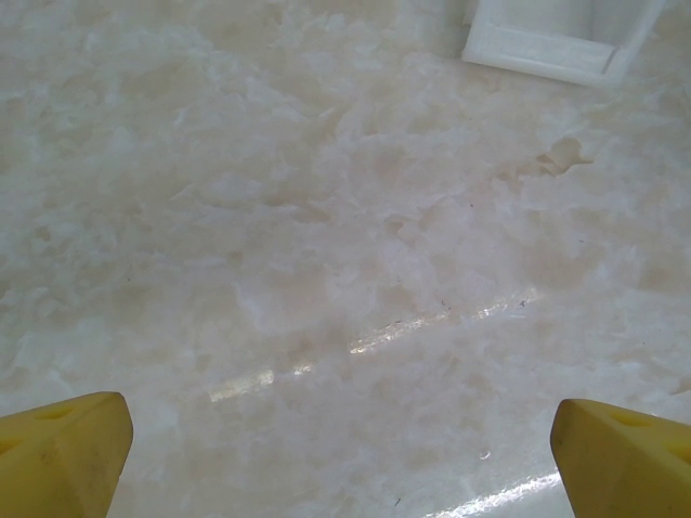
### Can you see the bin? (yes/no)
yes

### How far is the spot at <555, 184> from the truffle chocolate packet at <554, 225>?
no truffle chocolate packet in this image

